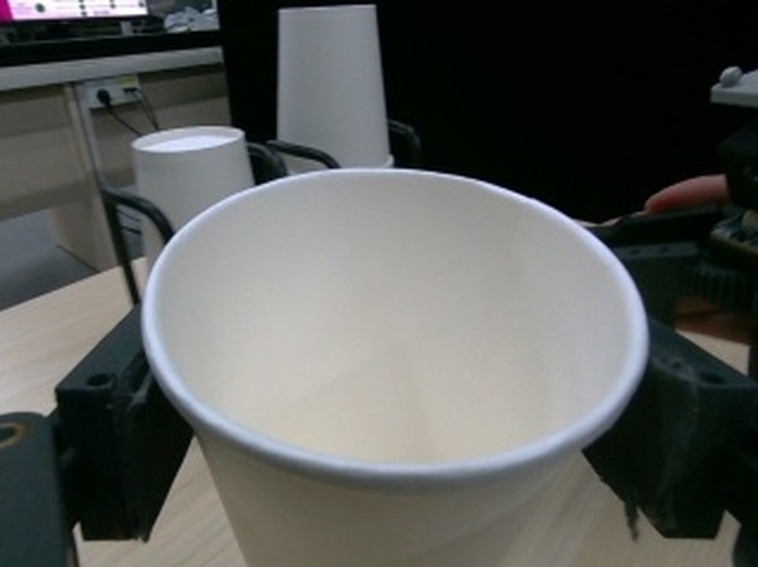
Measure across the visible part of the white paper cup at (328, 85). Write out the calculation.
Physical size: about 6.0 cm
Edge pixels: (277, 85), (382, 85)
Apparent size = 382 - 277 = 105 px
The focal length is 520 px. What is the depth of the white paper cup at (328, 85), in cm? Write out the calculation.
Distance = focal length * physical size / apparent size = 520 * 6.0 / 105 = 29.7 cm
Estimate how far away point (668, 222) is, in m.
0.214
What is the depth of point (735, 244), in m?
0.187
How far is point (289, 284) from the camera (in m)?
0.095
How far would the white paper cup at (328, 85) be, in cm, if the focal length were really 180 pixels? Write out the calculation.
Distance = focal length * physical size / apparent size = 180 * 6.0 / 105 = 10.3 cm
